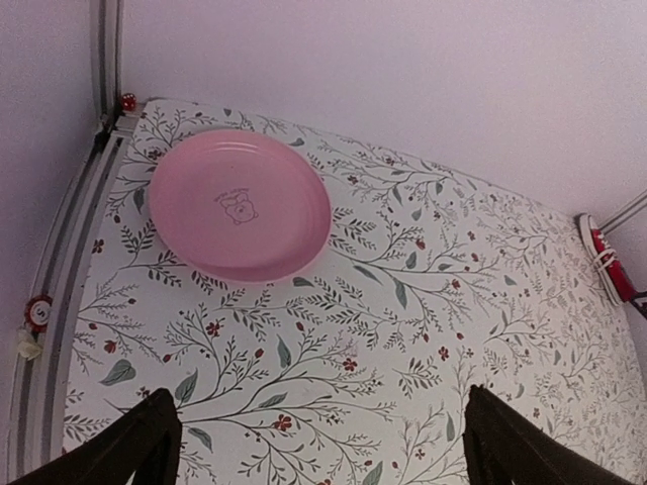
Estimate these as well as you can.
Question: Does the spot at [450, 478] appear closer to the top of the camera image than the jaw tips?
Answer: No

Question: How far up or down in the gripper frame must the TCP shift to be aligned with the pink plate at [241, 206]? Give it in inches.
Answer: Down: 1.6 inches

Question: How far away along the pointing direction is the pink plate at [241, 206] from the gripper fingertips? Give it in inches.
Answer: ~11.2 inches

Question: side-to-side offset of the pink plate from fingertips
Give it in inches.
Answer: Left: 3.5 inches

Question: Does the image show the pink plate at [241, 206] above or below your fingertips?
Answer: Above

